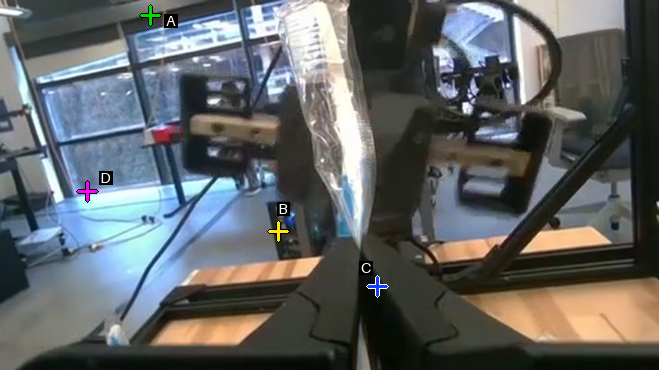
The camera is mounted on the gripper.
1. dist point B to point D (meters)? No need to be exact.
About 3.7 m
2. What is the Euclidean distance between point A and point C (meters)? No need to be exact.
About 5.2 m
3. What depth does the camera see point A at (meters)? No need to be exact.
About 4.6 m
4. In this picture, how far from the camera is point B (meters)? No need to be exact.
About 2.6 m
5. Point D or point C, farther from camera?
Point D
